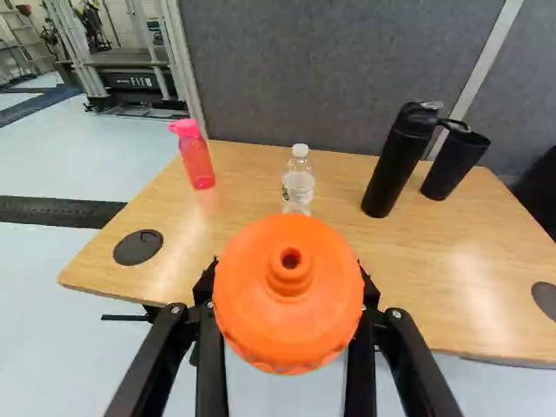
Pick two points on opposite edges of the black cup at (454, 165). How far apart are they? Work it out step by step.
Physical size ~ 8.3 cm
Edge pixels: (438, 154), (466, 174)
Size in pixels = sqrt((466 - 438)**2 + (174 - 154)**2) = 34 px
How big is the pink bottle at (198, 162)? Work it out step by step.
Physical size ~ 17.9 cm
Edge pixels: (180, 120), (209, 187)
Size in pixels = sqrt((209 - 180)**2 + (187 - 120)**2) = 73 px
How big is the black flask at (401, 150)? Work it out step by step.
Physical size ~ 25.5 cm
Edge pixels: (370, 214), (426, 102)
Size in pixels = sqrt((426 - 370)**2 + (214 - 102)**2) = 125 px
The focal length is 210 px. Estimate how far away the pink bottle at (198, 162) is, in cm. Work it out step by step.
Distance from the camera = focal length * physical size / size in pixels = 210 * 17.9 / 73 = 51.5 cm
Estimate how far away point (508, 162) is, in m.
0.714
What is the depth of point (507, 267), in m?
0.429
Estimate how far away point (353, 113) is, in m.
0.686
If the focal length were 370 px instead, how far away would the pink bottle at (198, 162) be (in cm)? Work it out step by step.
Distance from the camera = focal length * physical size / size in pixels = 370 * 17.9 / 73 = 90.7 cm
